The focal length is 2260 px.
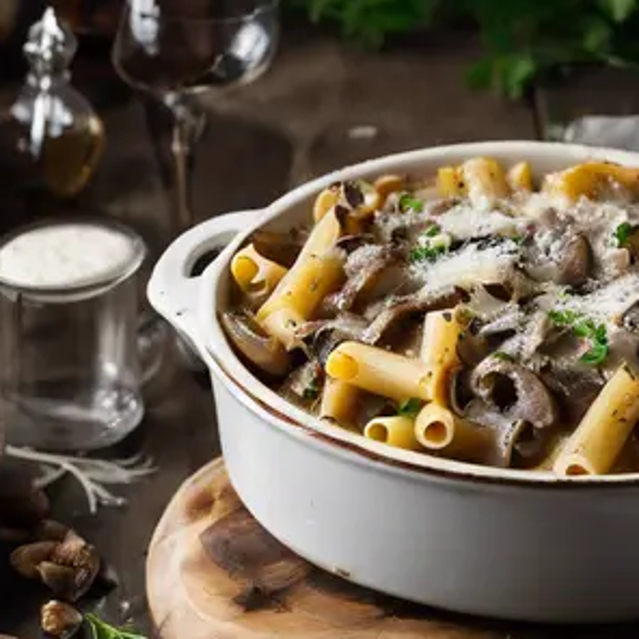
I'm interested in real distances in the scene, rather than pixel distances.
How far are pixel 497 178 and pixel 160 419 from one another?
1.52 feet

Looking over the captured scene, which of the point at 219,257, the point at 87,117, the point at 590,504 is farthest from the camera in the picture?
the point at 87,117

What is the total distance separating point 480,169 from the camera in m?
2.27

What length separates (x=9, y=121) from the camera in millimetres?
3060

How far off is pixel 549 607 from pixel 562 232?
1.33 feet

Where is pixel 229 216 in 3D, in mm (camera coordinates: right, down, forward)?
(-91, -104, 2286)

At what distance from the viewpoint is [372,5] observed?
10.7ft

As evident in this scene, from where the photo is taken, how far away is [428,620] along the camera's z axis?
1.98 m

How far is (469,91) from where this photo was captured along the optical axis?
3.16m

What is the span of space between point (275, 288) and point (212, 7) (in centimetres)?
84

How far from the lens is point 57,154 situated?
9.37 feet

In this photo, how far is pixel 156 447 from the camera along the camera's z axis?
239 cm

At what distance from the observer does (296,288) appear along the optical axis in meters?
2.10

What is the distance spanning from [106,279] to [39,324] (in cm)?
9

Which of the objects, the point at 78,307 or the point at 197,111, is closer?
the point at 78,307

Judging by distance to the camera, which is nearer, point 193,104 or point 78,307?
point 78,307

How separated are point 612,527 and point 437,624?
8.1 inches

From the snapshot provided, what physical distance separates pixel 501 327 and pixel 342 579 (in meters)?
0.28

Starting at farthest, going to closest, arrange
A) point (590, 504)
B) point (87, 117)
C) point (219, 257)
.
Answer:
1. point (87, 117)
2. point (219, 257)
3. point (590, 504)

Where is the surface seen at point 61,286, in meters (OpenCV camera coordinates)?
(-0.26, -0.03, 2.33)

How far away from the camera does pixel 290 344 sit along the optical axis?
6.76 ft

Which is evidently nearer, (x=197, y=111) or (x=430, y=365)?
(x=430, y=365)

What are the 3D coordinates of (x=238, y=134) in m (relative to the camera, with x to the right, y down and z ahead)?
(-0.11, -0.25, 3.06)
